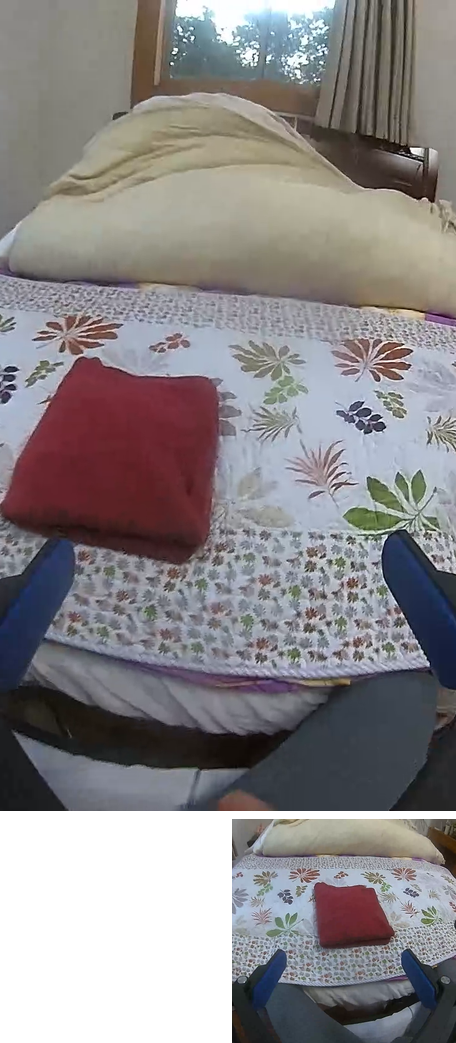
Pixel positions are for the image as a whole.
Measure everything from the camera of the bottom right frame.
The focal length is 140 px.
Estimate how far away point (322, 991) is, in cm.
34.8
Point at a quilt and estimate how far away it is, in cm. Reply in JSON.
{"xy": [240, 922], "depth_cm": 39.8}
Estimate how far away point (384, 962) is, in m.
0.393
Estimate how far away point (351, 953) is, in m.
0.397
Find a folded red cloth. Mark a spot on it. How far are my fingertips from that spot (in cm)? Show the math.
Where the fingertips would meet: at (343, 949), depth ~ 13.1 cm
Folded red cloth: at (351, 915), depth ~ 44.0 cm
Ahead = object depth - fingertip depth = 44.0 - 13.1 = 30.9 cm
Right of the fingertips ~ 2.3 cm
Down from the fingertips ~ -2.5 cm
Straight-line distance = sqrt(ahead**2 + right**2 + down**2) = sqrt(30.9**2 + 2.3**2 + (-2.5)**2) = 31.1 cm
